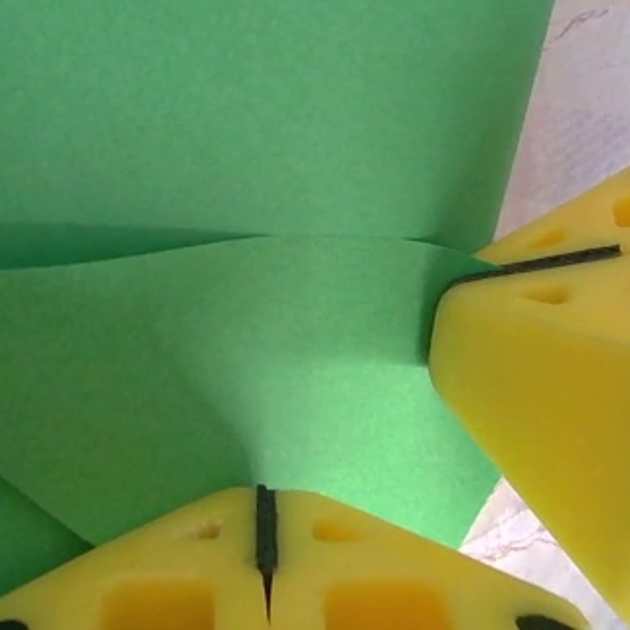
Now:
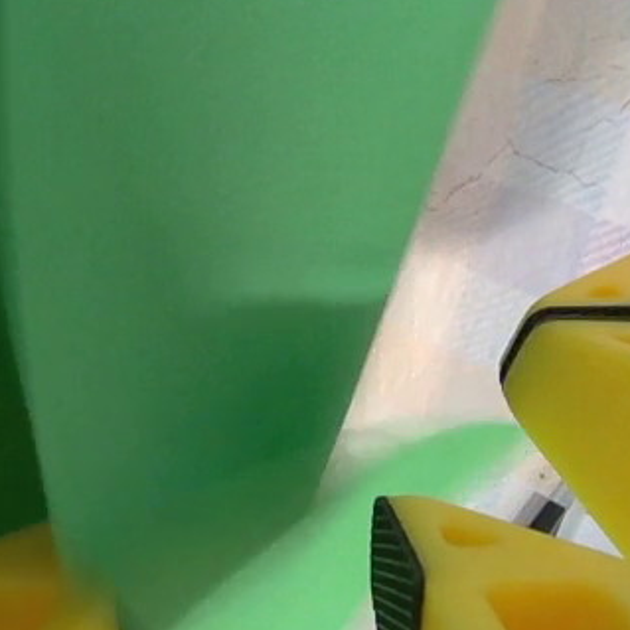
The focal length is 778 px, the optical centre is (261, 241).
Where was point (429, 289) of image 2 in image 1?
[557, 163]
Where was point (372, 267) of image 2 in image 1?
[468, 117]
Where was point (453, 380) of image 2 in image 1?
hidden
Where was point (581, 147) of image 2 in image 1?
out of view
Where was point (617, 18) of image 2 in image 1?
out of view
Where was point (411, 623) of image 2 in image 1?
on the gripper
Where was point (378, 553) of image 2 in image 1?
on the gripper
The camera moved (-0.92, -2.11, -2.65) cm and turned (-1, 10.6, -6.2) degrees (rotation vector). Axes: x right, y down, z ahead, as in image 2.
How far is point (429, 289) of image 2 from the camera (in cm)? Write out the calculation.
Match in image 1: (557, 163)
Lens distortion: small
Without the rotation = (557, 163) rotated by (1, -10.6, 6.2) degrees = (409, 177)
Disparity in y = 177 - 289 = -112 px
Pixels from centre = 177 - 241 = -64 px
Depth = (focal length * move down - pixels from centre * move ahead) / disparity = (778 * (-2.11) - (-64) * (-2.65)) / (-112) = (-1641.58 - 169.6) / (-112) = -1811.18 / (-112) = 16.2 cm
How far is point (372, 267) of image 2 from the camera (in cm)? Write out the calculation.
Match in image 1: (468, 117)
Lens distortion: small
Without the rotation = (468, 117) rotated by (1, -10.6, 6.2) degrees = (332, 122)
Disparity in y = 122 - 267 = -145 px
Pixels from centre = 122 - 241 = -119 px
Depth = (focal length * move down - pixels from centre * move ahead) / disparity = (778 * (-2.11) - (-119) * (-2.65)) / (-145) = (-1641.58 - 315.35) / (-145) = -1956.93 / (-145) = 13.5 cm
